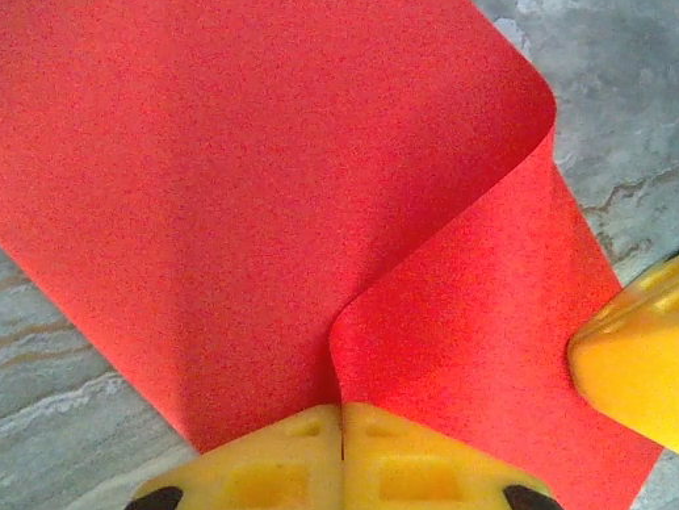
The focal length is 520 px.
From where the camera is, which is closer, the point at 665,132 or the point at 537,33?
the point at 537,33

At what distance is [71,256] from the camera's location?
0.077 m

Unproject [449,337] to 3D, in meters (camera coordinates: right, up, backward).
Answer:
(0.023, -0.017, -0.108)

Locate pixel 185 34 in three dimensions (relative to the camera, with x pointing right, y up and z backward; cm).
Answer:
(-2.5, 3.6, -8.3)

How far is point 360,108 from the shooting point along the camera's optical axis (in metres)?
0.099

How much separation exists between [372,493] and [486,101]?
0.085m

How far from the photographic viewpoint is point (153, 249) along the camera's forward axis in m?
0.082

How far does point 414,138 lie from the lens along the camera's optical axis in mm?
105

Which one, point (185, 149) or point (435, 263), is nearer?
point (185, 149)

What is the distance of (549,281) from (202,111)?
3.47 inches

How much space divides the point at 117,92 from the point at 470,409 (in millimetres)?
92

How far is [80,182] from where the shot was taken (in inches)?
3.03

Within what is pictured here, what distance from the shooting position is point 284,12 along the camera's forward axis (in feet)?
0.298

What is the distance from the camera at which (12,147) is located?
2.87 inches

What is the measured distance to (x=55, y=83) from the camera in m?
0.075

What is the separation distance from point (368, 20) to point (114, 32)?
1.84 inches

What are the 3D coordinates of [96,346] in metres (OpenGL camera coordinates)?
(-0.037, -0.014, -0.079)

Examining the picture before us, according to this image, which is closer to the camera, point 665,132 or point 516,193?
point 516,193

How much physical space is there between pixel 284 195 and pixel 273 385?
34 mm

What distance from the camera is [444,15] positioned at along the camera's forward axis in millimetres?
107

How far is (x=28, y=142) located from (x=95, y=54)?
17 millimetres

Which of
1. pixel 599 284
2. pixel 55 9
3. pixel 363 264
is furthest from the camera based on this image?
pixel 599 284

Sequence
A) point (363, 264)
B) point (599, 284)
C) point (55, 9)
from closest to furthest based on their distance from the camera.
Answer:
1. point (55, 9)
2. point (363, 264)
3. point (599, 284)
